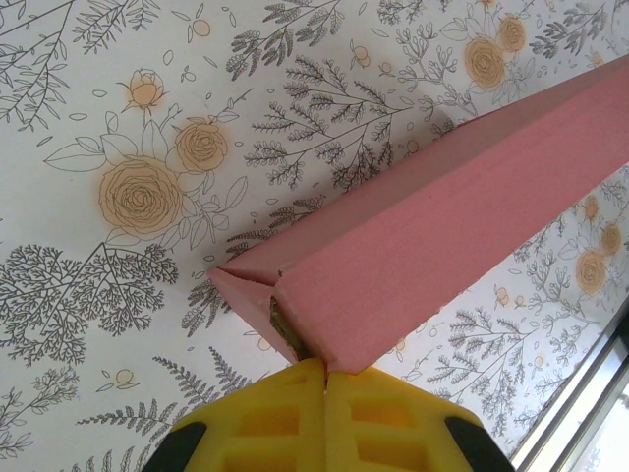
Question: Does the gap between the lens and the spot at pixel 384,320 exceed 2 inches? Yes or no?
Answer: Yes.

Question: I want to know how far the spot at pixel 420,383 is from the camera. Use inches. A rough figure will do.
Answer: 10 inches.

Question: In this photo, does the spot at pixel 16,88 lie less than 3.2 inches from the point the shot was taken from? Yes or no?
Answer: No.

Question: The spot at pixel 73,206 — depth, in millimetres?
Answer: 184 millimetres.

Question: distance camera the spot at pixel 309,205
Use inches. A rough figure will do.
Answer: 9 inches.

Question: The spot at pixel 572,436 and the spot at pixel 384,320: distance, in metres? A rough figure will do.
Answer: 0.33 metres.

